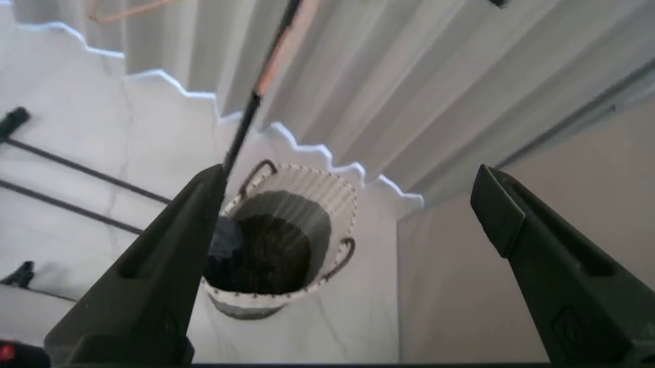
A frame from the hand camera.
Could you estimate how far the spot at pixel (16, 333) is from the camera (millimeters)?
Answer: Its depth is about 860 millimeters.
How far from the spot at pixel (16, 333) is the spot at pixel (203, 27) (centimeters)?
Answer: Looks like 110.9 centimeters.
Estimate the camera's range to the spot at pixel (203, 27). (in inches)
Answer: It's about 48.3 inches away.
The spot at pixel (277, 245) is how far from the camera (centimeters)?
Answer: I'd estimate 124.8 centimeters.
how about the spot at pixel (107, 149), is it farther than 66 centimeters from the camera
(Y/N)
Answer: Y
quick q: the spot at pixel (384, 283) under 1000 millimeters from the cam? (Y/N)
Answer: N
